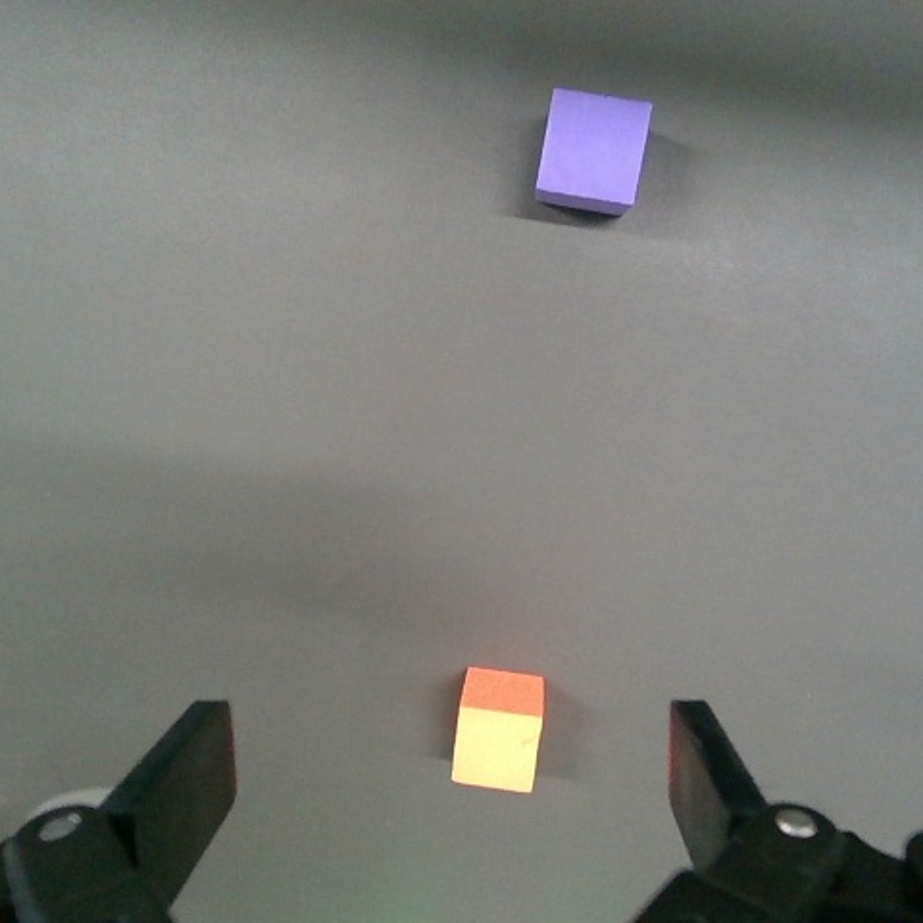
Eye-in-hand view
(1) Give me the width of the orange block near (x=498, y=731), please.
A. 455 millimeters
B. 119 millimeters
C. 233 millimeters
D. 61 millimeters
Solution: D. 61 millimeters
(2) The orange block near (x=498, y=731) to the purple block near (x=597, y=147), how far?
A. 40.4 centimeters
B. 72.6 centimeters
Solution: A. 40.4 centimeters
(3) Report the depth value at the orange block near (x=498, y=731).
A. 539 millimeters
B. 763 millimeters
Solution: A. 539 millimeters
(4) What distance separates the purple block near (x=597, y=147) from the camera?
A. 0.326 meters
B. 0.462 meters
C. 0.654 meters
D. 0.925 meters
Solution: B. 0.462 meters
